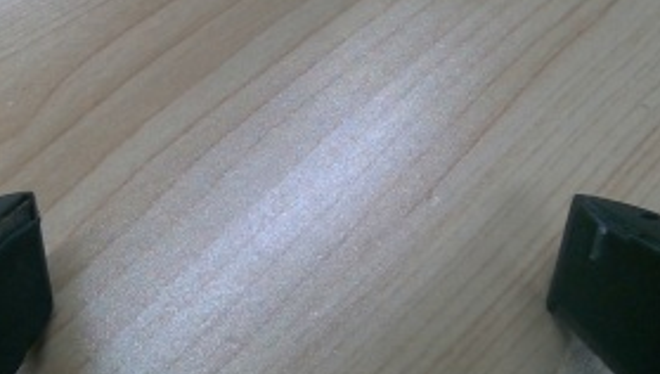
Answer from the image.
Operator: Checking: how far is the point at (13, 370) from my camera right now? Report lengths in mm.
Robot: 68 millimetres
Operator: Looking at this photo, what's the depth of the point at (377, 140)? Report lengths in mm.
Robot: 112 millimetres
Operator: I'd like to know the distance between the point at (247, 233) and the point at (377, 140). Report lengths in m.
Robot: 0.035 metres
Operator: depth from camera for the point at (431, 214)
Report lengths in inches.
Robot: 4.2 inches
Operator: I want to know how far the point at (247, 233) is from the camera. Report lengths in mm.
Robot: 99 millimetres
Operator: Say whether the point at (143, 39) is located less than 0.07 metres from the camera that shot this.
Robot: no
